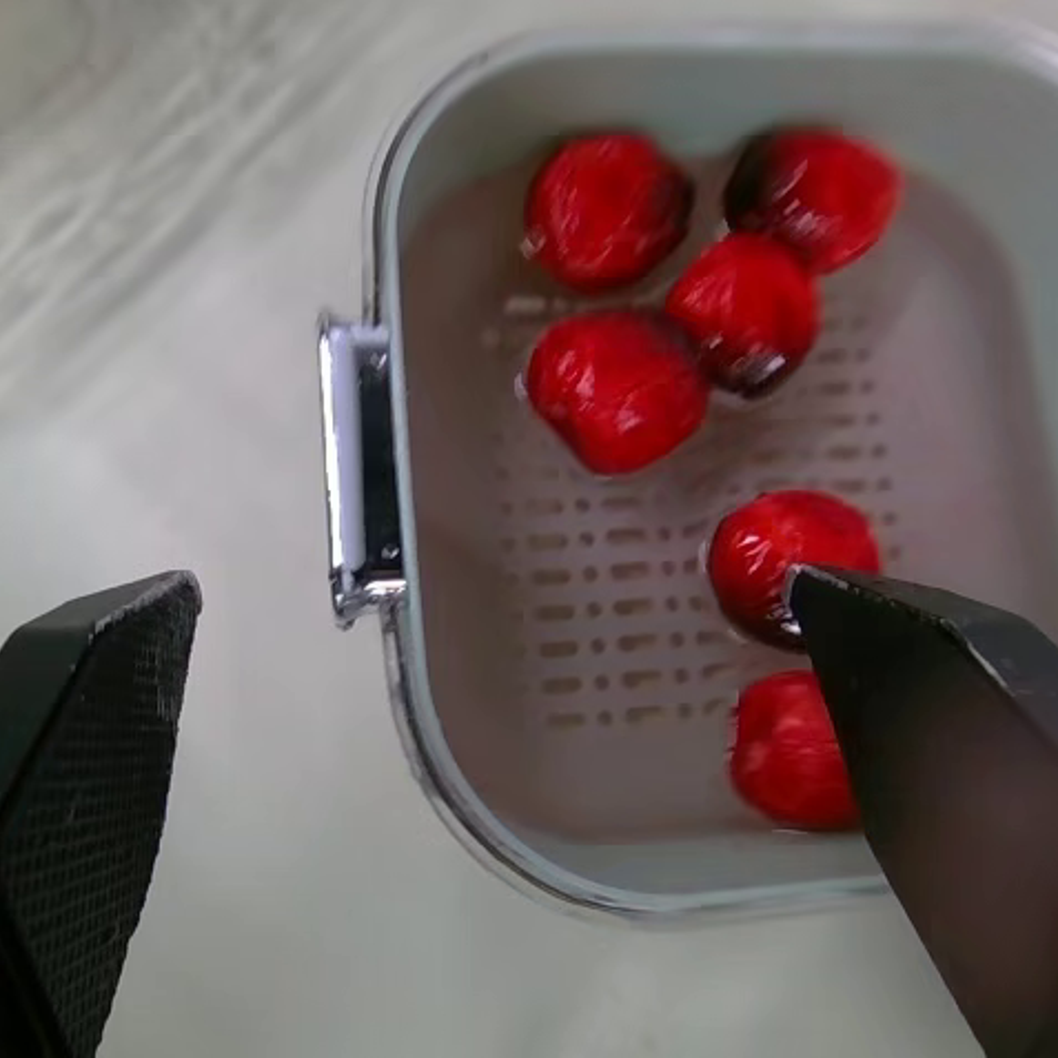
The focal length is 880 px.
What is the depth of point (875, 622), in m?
0.083
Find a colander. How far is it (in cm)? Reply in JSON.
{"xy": [566, 668], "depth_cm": 18.2}
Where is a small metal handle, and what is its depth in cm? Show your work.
Pixel: (364, 580)
Opposite edges: (353, 323), (369, 608)
Apparent size = √((369 − 353)² + (608 − 323)²) = 285 px
Physical size ≈ 4.4 cm
Distance from the camera = focal length × physical size / apparent size = 880 × 4.4 / 285 = 13.6 cm
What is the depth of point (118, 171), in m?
0.220
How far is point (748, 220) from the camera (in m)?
0.171
